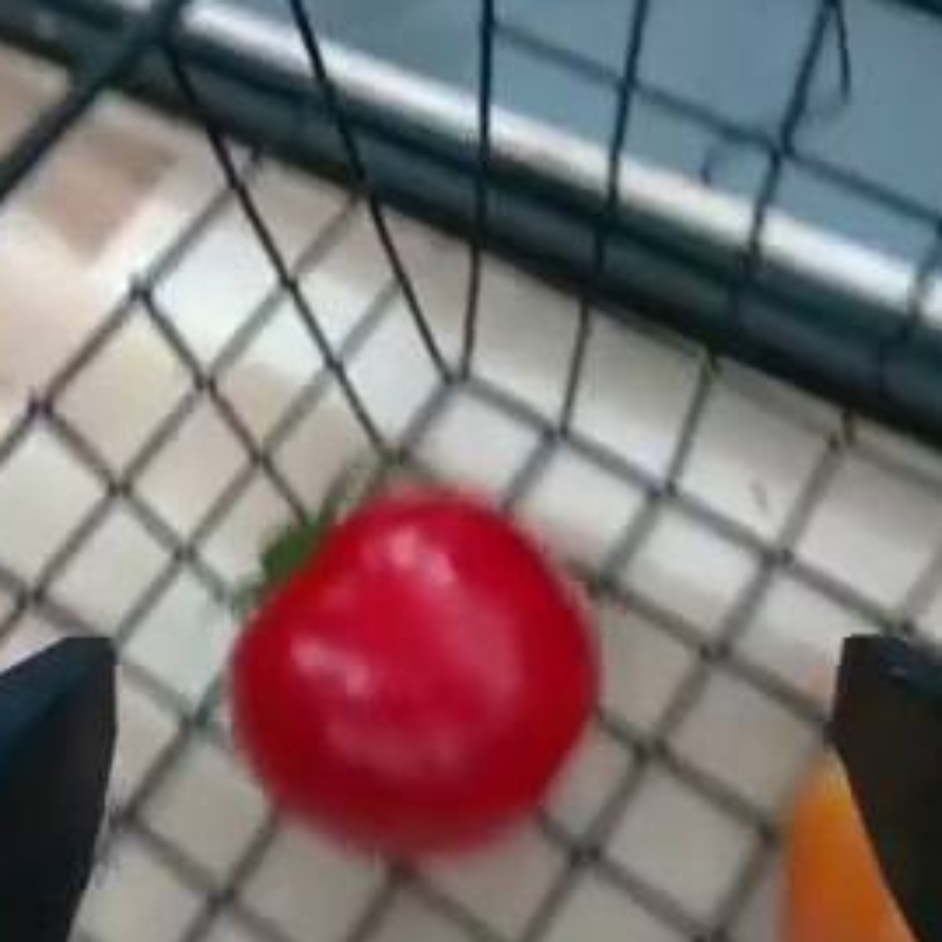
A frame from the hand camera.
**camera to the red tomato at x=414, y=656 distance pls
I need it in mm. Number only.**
182

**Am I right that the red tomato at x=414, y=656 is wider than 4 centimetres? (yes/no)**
Yes

